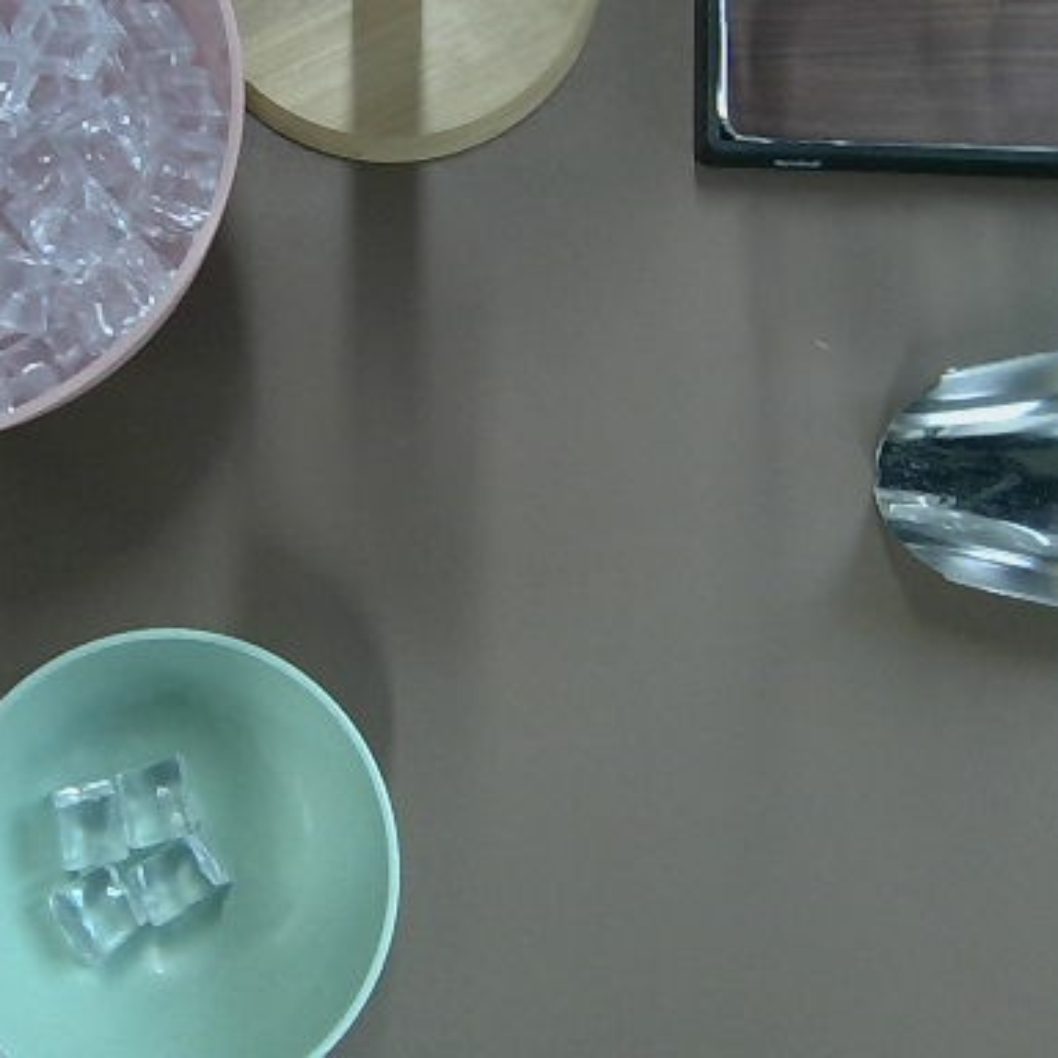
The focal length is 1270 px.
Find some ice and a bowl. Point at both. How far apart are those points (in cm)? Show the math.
Ice: pixel (92, 907), depth ≈ 40.8 cm
Bowl: pixel (271, 976), depth ≈ 40.3 cm
Offset in the image plane ≈ 6.1 cm
Depth offset = 40.8 − 40.3 = 0.5 cm
Straight-line distance = √(offset in the image plane² + depth offset²) = √(6.1² + 0.5²) = 6.1 cm
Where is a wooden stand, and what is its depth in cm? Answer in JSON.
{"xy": [392, 45], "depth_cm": 45.0}
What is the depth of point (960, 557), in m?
0.419
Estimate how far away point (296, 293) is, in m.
0.448
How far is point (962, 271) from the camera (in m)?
0.448
